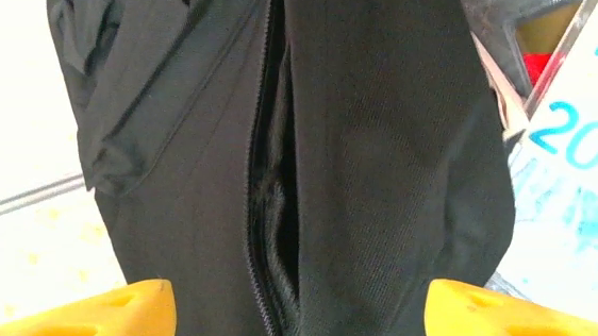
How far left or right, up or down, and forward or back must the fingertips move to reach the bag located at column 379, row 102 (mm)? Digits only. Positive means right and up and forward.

[30, 17, 80]

